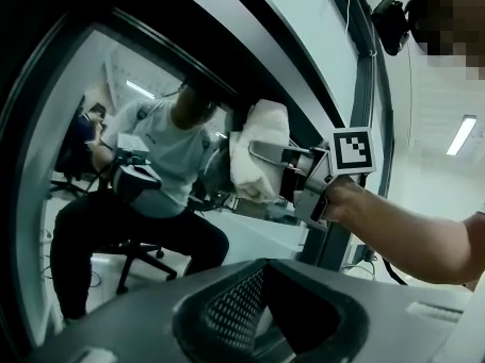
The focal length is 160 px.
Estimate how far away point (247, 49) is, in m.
0.168
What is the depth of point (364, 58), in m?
0.727
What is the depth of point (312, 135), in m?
0.337
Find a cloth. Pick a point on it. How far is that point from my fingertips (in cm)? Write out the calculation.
Where the fingertips would meet: pixel (278, 256), depth ≈ 11.0 cm
Cloth: pixel (256, 178), depth ≈ 25.1 cm
Ahead = object depth - fingertip depth = 25.1 - 11.0 = 14.1 cm
Right of the fingertips ≈ -2.5 cm
Down from the fingertips ≈ -5.9 cm
Distance = √(ahead² + right² + down²) = √(14.1² + (-2.5)² + (-5.9)²) = 15.5 cm
